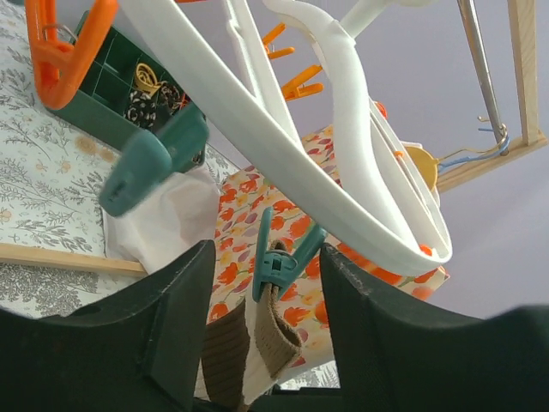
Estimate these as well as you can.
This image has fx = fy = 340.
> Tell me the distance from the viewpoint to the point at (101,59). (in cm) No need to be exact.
About 66 centimeters
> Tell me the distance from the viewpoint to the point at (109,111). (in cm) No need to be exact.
About 57 centimeters
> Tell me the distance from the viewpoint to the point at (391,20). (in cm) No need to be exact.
About 70 centimeters
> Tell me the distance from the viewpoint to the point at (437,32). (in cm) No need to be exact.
About 71 centimeters
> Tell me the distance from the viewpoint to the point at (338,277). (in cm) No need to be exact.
About 11 centimeters
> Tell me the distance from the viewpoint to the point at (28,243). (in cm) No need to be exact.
About 46 centimeters
